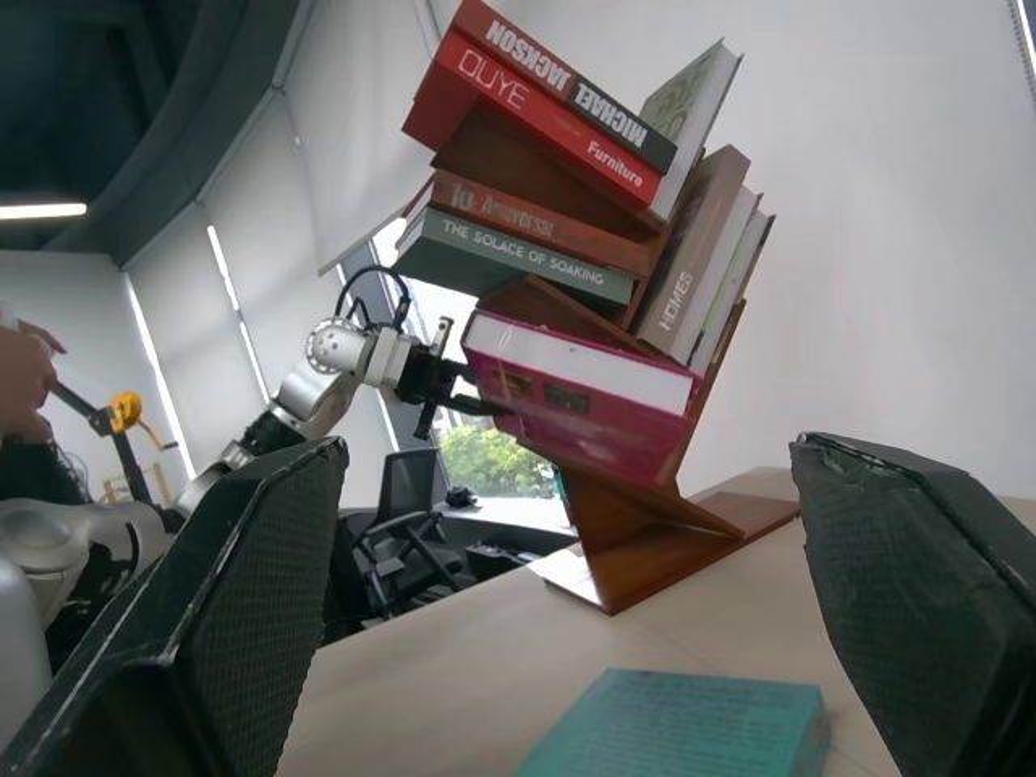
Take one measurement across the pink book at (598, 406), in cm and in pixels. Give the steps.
True size ≈ 18.0 cm
Edges: (477, 374), (688, 431)
Size in the image = √((688 − 477)² + (431 − 374)²) = 219 px
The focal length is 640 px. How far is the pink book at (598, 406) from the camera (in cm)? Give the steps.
Distance from the camera = focal length × true size / size in the image = 640 × 18.0 / 219 = 52.6 cm
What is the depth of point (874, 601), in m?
0.077
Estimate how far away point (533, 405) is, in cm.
55.5
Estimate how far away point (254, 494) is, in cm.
7.2
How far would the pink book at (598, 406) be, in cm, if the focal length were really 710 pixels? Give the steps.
Distance from the camera = focal length × true size / size in the image = 710 × 18.0 / 219 = 58.4 cm
